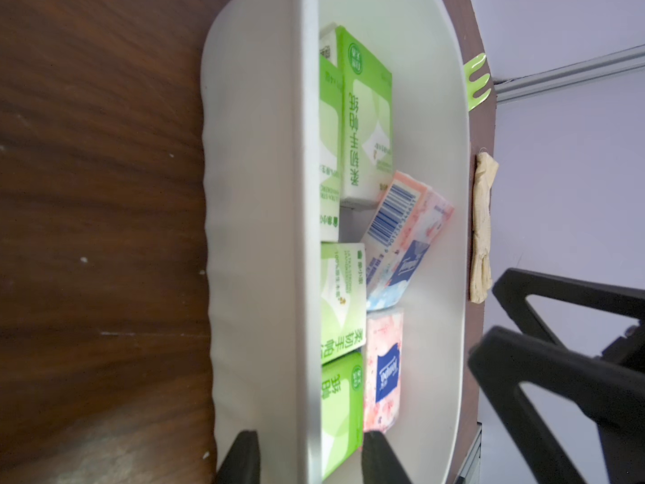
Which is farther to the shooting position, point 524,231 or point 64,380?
point 524,231

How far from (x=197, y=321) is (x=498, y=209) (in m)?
0.74

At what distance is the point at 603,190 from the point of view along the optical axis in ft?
2.01

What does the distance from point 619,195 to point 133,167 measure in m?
0.81

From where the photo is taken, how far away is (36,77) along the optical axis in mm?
83

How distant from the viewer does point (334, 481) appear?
0.15 metres

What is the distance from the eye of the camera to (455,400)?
19.5cm

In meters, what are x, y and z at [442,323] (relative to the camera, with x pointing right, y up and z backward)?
(0.082, -0.053, -0.206)

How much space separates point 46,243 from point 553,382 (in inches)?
5.87

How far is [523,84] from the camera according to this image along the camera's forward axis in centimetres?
68.8

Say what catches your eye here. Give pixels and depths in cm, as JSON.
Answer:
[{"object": "green packet", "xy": [340, 407], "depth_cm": 14.2}]

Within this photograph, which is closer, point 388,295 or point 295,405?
point 295,405

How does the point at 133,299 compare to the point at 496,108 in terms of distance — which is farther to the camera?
the point at 496,108

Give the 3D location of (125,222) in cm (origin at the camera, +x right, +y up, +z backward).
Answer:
(-6.5, 0.6, -10.0)

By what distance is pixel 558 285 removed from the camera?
0.15 metres

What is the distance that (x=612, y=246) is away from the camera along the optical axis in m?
0.59

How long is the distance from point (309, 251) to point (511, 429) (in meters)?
0.09

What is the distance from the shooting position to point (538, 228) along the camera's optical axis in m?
0.66
